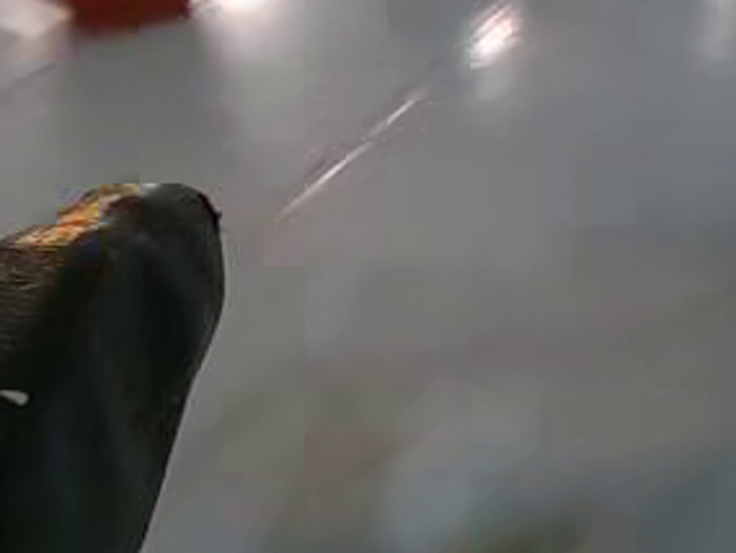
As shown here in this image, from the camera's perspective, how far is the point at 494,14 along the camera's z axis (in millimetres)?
309

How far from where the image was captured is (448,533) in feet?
0.542

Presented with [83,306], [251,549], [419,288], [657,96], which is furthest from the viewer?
[657,96]

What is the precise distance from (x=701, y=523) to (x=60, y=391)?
11.8 centimetres

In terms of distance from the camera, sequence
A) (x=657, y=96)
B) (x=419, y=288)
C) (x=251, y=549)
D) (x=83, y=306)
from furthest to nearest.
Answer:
1. (x=657, y=96)
2. (x=419, y=288)
3. (x=251, y=549)
4. (x=83, y=306)

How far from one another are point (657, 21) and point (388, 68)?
7.9 centimetres

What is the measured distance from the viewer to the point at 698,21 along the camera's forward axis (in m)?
0.286

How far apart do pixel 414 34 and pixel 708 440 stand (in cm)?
17.2

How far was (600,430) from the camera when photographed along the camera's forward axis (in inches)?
6.91

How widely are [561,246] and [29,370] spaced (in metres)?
0.157

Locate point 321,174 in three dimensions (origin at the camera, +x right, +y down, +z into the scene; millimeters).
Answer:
(-11, -24, 249)

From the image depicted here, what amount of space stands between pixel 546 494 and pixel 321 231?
0.085m

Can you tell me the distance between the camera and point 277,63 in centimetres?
30.1

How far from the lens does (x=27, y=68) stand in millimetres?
320

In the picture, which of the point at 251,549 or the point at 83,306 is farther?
the point at 251,549

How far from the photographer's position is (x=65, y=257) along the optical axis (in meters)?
0.078

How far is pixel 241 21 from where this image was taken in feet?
1.073

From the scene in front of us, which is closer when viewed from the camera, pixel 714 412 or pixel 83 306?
pixel 83 306

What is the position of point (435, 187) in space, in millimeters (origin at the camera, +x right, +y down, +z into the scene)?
(15, -20, 237)

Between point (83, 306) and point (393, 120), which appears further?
point (393, 120)

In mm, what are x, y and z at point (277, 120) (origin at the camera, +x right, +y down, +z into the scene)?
(-23, -41, 274)

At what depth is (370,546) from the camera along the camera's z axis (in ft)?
0.541
